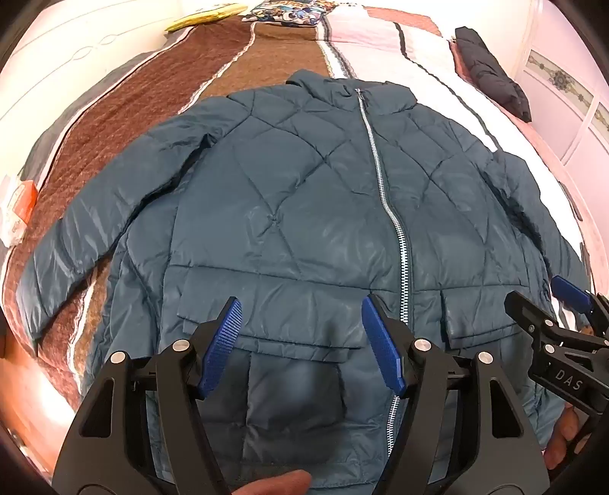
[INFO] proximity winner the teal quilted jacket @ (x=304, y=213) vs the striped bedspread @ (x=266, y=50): teal quilted jacket
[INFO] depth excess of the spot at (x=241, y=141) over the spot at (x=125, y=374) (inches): 7.6
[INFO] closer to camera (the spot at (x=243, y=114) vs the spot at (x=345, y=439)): spot at (x=345, y=439)
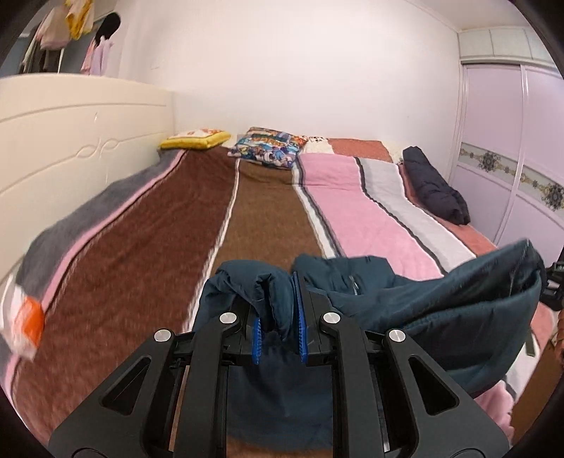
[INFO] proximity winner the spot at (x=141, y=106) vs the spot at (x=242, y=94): spot at (x=141, y=106)
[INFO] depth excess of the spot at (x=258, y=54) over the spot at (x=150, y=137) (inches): 6.1
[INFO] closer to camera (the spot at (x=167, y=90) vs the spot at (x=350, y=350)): spot at (x=350, y=350)
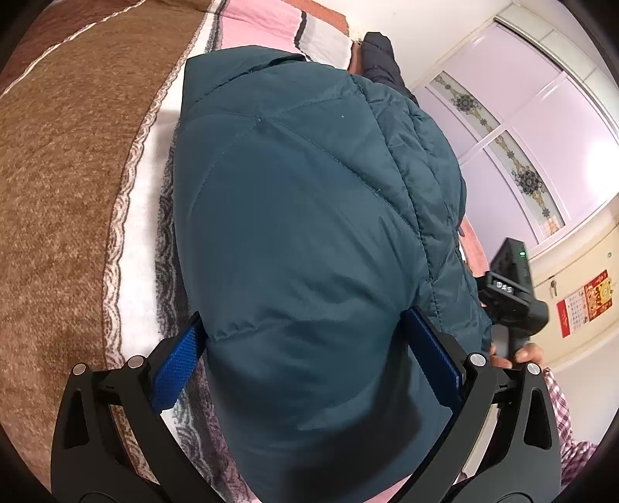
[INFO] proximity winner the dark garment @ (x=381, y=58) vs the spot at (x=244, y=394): spot at (x=244, y=394)
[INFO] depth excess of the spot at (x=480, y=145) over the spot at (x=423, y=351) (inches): 48.7
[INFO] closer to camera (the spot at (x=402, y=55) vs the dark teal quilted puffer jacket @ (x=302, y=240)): dark teal quilted puffer jacket @ (x=302, y=240)
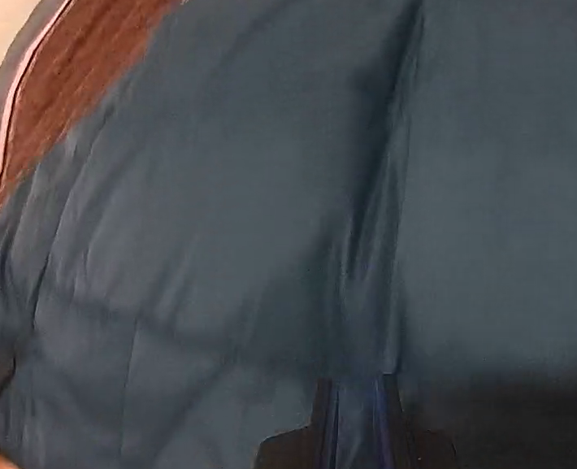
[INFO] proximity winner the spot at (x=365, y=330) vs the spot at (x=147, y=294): spot at (x=365, y=330)
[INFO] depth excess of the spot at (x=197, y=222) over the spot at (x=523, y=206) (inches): 2.7
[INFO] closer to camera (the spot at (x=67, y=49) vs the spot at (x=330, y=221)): spot at (x=330, y=221)
